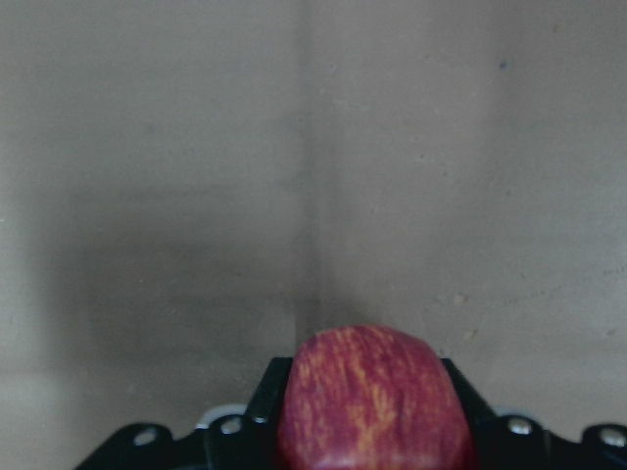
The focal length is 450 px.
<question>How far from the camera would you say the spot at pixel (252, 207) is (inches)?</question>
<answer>5.5 in</answer>
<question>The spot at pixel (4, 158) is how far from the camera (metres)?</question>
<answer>0.136 m</answer>
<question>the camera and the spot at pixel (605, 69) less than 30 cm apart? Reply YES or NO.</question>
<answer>YES</answer>
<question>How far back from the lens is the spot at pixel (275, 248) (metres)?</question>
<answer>0.142 m</answer>
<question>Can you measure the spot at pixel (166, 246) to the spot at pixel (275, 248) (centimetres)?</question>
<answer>3.4 cm</answer>
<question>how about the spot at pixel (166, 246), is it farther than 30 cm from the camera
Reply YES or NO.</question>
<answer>NO</answer>
